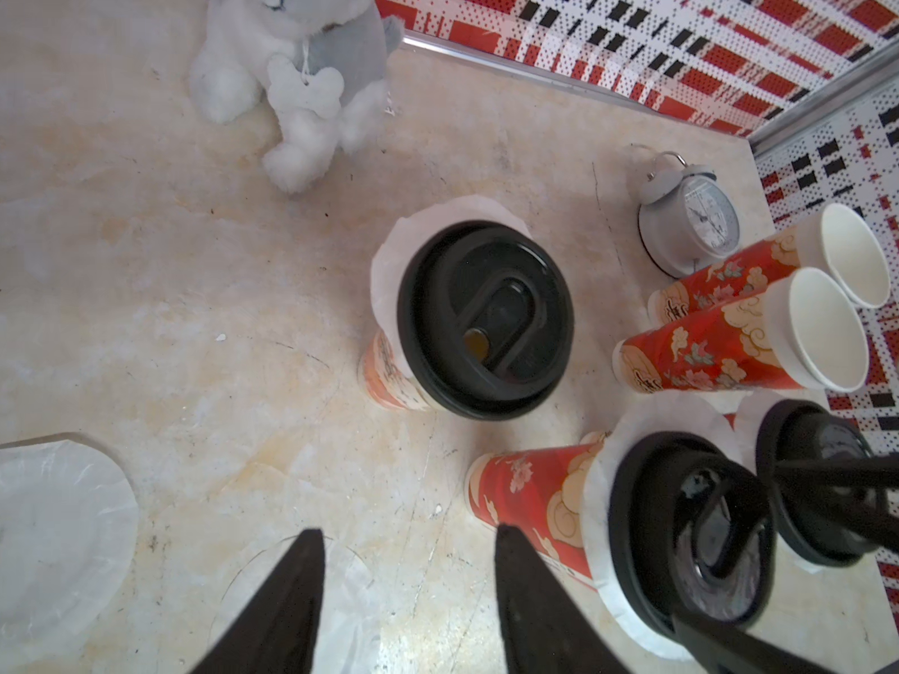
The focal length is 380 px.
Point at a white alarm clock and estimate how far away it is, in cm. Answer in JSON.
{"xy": [689, 221], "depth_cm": 44.5}
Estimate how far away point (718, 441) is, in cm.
20.2
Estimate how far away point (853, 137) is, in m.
0.578
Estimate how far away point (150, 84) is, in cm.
32.7
